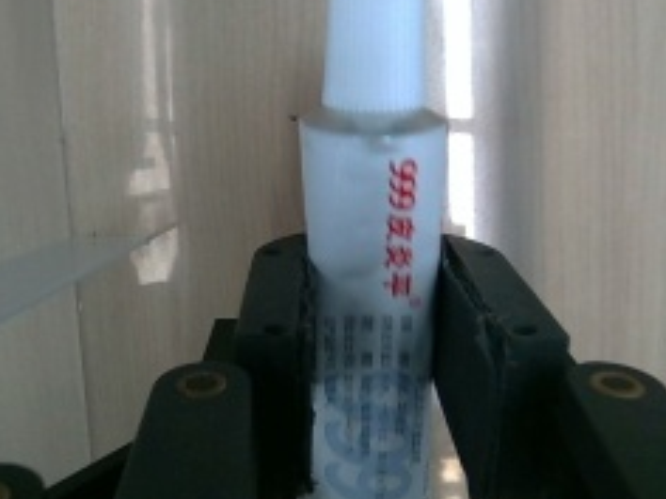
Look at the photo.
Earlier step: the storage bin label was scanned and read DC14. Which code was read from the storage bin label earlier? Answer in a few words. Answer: The code was DC14
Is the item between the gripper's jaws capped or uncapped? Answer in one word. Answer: Capped
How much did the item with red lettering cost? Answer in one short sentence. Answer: The photo doesn't show what it cost, so I can't tell.
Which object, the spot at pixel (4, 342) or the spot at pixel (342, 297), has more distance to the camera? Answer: the spot at pixel (4, 342)
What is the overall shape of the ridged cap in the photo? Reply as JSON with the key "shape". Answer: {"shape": "cylindrical"}
